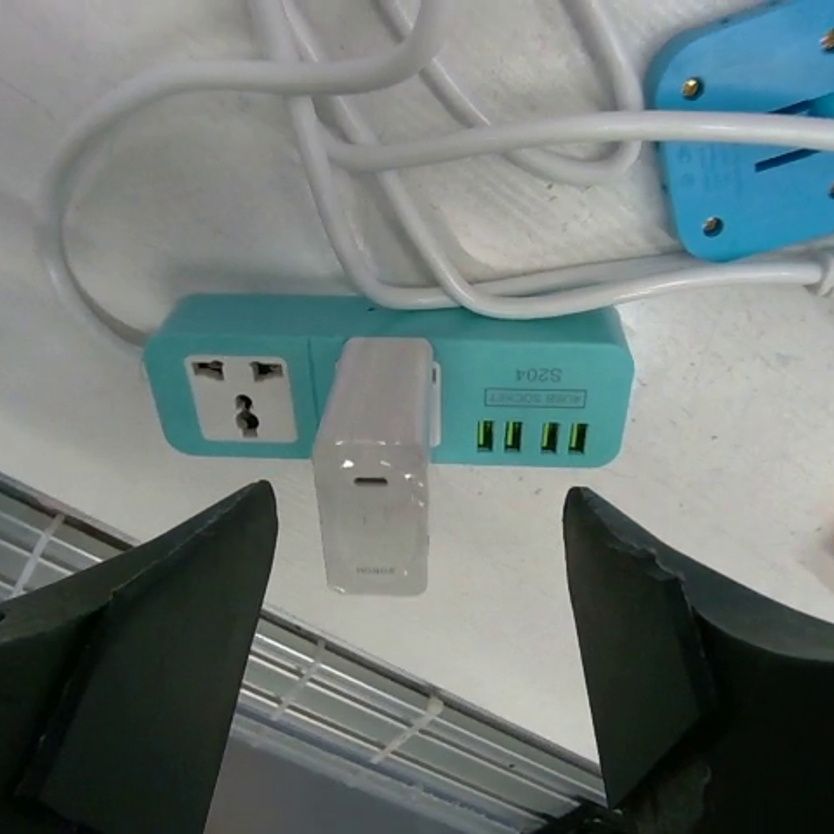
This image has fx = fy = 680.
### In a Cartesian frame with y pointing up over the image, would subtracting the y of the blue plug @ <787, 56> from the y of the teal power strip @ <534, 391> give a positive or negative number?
negative

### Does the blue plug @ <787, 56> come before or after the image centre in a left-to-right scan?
after

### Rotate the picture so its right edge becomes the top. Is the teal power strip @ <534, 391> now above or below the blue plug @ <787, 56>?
below

